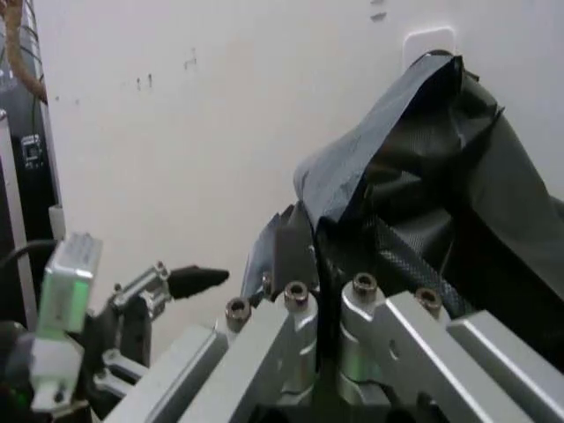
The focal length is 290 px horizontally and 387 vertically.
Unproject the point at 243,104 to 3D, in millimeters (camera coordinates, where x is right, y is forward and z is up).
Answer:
(-50, 409, 117)

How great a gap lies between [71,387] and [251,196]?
0.866 feet

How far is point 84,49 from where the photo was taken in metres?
0.554

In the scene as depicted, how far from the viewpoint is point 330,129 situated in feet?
1.168

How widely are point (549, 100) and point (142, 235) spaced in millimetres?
588

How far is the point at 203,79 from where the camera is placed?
17.15 inches

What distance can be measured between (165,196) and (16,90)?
1221 millimetres

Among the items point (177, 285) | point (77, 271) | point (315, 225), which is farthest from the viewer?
point (177, 285)

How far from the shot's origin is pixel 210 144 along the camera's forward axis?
44.3cm

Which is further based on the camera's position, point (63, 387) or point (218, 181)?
point (218, 181)

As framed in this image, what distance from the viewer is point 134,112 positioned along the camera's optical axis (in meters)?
0.512

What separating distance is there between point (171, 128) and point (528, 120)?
0.465m

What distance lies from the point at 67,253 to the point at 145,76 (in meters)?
0.355

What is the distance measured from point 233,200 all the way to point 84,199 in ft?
1.278

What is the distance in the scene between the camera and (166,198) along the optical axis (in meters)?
0.499

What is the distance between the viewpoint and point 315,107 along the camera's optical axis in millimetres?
361

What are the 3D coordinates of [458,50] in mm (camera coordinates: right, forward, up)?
(181, 286, 123)

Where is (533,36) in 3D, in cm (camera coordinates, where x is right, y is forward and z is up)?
(23.2, 25.9, 12.1)

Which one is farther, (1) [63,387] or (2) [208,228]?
(2) [208,228]

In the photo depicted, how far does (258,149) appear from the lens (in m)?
0.406

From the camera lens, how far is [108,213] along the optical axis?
0.579 meters

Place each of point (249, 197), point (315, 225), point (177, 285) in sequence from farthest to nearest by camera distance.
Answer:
point (249, 197) → point (177, 285) → point (315, 225)

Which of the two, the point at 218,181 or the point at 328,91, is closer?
the point at 328,91
